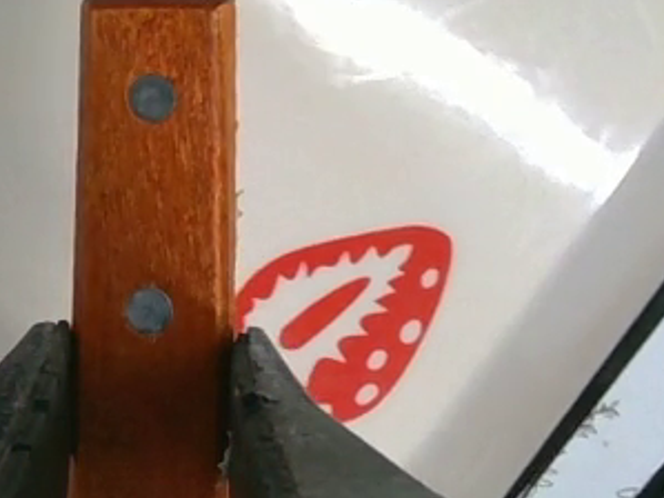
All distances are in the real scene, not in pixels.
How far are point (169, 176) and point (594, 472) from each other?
0.572 feet

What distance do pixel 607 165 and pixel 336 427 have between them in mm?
155

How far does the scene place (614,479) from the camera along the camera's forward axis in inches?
10.55

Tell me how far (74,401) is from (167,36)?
5.2 centimetres

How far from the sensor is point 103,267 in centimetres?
13.3

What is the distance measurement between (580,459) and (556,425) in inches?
0.61

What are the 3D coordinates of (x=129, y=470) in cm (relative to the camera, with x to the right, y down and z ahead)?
(-3.0, 3.2, 13.7)

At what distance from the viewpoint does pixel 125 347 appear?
0.135 meters

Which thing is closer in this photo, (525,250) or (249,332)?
(249,332)

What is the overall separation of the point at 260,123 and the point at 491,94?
0.054 m

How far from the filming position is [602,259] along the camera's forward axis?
0.807ft

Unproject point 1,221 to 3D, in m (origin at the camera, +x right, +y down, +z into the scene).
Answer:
(-0.077, -0.006, 0.212)

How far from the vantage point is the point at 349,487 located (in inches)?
3.37

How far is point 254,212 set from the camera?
0.224m

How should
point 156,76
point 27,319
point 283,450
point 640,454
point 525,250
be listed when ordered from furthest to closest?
point 640,454 → point 525,250 → point 27,319 → point 156,76 → point 283,450

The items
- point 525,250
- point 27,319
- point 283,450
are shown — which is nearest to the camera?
point 283,450

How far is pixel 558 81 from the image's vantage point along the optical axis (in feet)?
0.758

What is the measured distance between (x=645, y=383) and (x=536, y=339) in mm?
34

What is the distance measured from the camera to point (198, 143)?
13.4cm

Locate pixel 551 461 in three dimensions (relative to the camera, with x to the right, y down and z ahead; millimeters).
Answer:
(55, 54, 259)

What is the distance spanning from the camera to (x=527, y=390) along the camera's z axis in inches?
9.89

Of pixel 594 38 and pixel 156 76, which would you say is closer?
pixel 156 76
